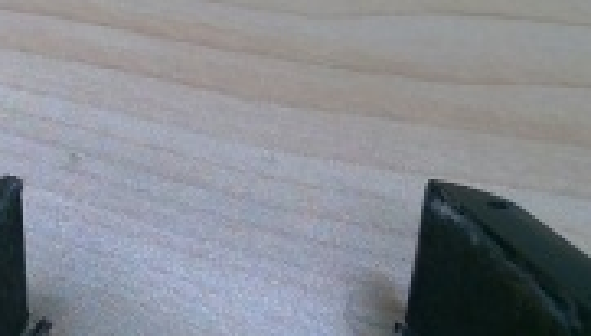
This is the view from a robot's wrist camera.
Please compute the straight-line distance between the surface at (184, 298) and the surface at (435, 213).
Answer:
It comes to 1.6 inches.
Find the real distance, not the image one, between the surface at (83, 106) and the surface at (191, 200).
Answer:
Roughly 1.1 inches.
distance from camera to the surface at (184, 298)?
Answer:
It's 4.1 inches away.
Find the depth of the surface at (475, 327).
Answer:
Close to 3.2 inches.
